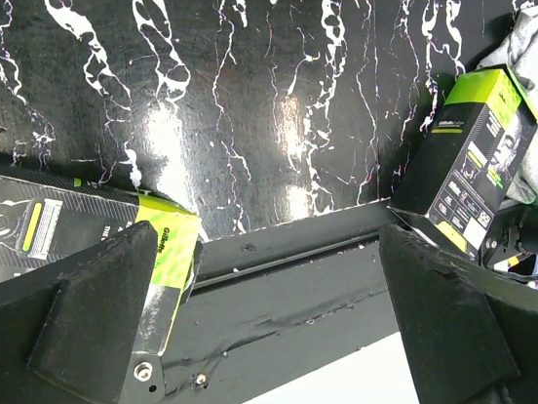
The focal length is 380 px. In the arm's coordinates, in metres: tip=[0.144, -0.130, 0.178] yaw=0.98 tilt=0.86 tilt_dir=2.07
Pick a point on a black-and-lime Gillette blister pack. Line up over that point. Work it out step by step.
Black-and-lime Gillette blister pack: pixel (27, 220)
Going straight down, the gripper lands at: (169, 179)
Error right in the image ≈ -0.091 m
Error up in the image ≈ -0.012 m
Image right, in the arm's axes = (cos(yaw), sin(yaw)) = (cos(0.98), sin(0.98)) = (0.557, 0.830)
Image up, in the arm's axes = (-sin(yaw), cos(yaw)) = (-0.830, 0.557)
Move = error right × image right + error up × image up = -0.091 × (0.557, 0.830) + (-0.012) × (-0.830, 0.557) = (-0.041, -0.082) m
New position = tip + move = (0.144, -0.130) + (-0.041, -0.082) = (0.103, -0.212) m
Distance to move = √((-0.041)² + (-0.082)²) = 0.092 m
Lined up already (within 0.02 m)? 0.092 ≥ 0.02, so no
